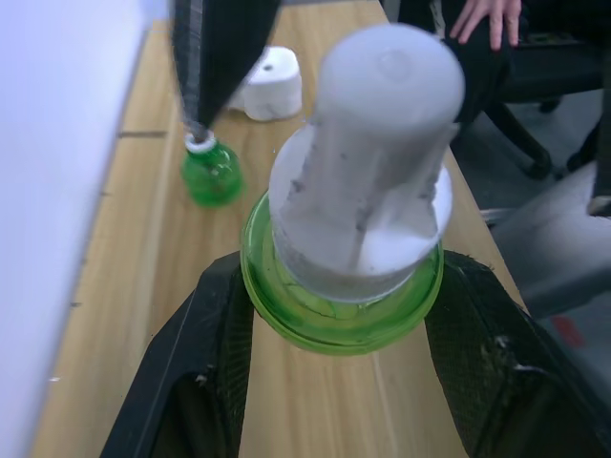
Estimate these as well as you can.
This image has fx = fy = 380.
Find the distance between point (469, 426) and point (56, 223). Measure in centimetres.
29.0
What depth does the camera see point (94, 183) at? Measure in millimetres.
319
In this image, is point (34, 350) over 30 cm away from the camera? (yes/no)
No
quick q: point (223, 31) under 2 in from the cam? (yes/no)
No
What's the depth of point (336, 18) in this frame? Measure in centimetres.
42.3
